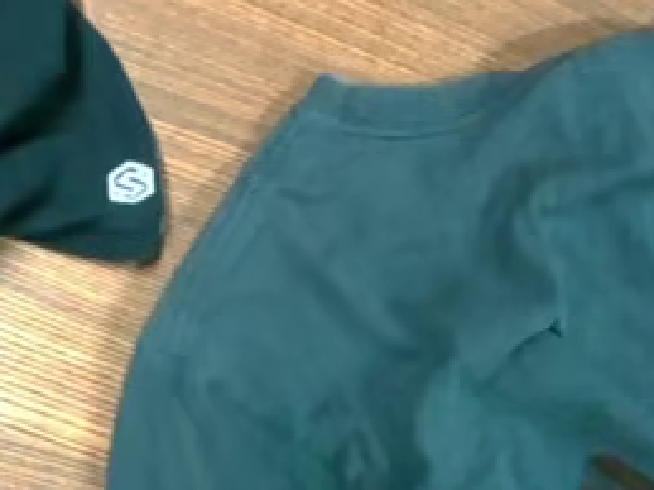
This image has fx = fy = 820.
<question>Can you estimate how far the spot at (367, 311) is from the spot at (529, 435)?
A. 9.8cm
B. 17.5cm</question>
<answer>A</answer>
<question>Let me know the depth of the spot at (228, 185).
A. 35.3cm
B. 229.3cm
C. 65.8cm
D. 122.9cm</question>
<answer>A</answer>
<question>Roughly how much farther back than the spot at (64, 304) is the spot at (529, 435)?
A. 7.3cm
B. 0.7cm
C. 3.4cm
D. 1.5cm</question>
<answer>A</answer>
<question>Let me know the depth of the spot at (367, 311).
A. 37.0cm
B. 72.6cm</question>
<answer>A</answer>
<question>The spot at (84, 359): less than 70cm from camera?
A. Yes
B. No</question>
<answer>A</answer>
